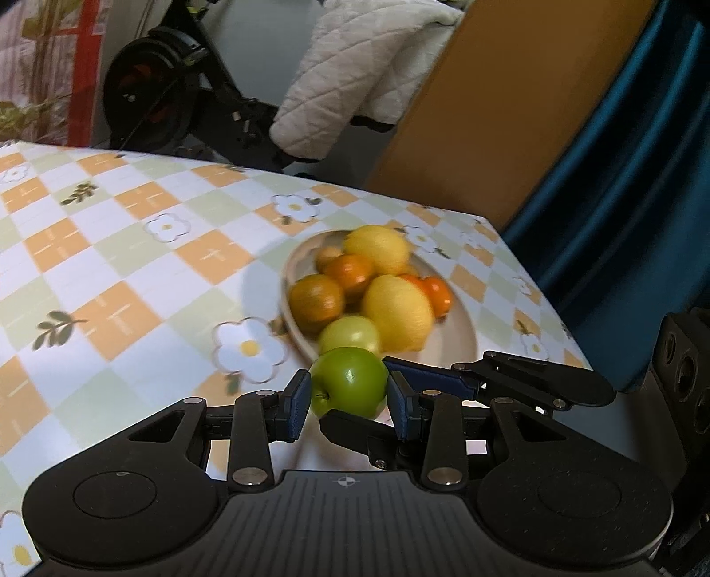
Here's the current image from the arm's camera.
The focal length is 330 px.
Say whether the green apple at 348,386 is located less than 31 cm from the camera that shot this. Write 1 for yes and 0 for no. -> 1
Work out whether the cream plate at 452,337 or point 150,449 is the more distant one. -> The cream plate at 452,337.
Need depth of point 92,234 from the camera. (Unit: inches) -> Roughly 9.1 in.
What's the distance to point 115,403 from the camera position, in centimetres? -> Roughly 16.4 cm.
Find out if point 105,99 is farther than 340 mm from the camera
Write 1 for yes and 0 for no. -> 1
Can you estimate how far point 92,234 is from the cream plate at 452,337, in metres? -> Roughly 0.360 m.
